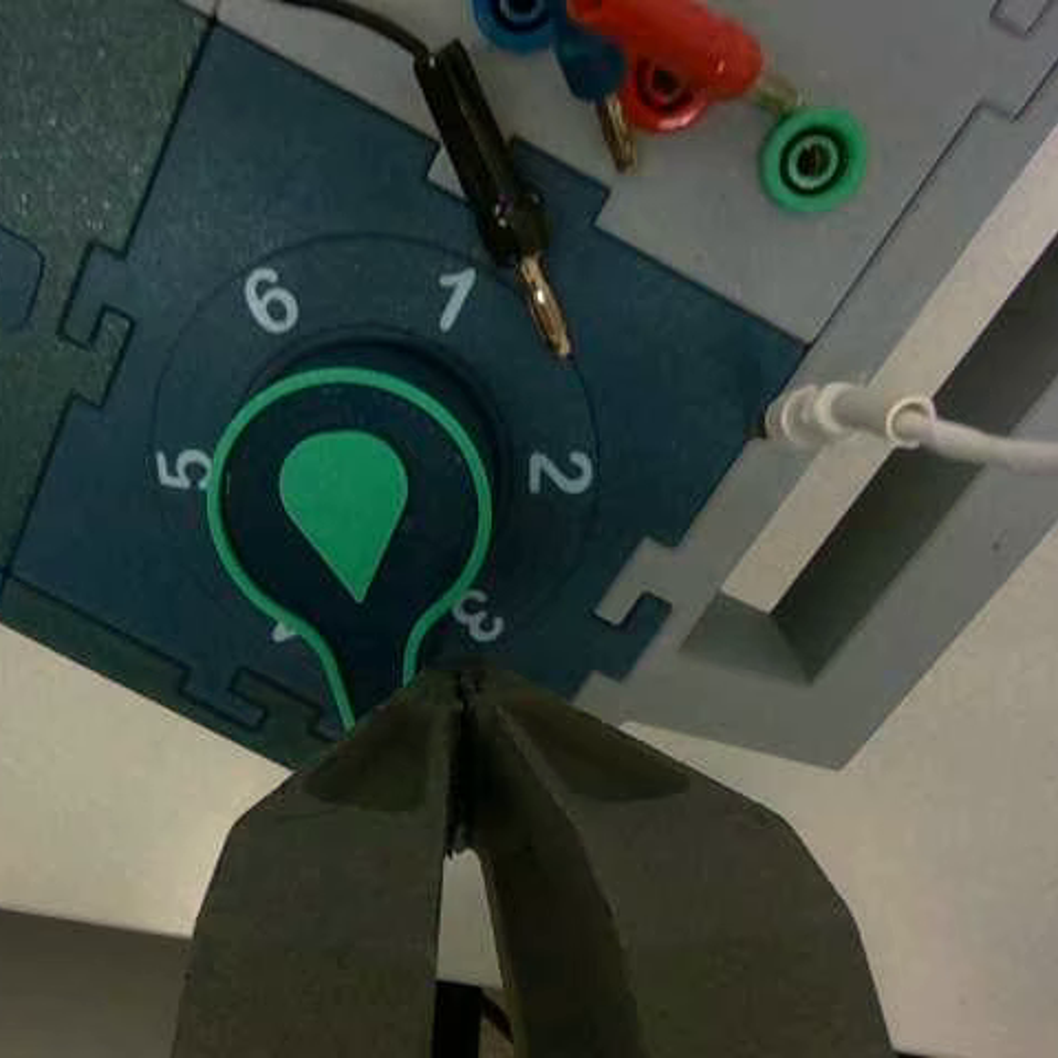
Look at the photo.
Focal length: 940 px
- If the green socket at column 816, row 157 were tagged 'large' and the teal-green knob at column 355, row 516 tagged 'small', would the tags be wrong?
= yes
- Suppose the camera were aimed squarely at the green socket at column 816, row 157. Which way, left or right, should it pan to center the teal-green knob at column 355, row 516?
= left
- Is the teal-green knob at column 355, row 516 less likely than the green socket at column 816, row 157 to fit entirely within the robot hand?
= yes
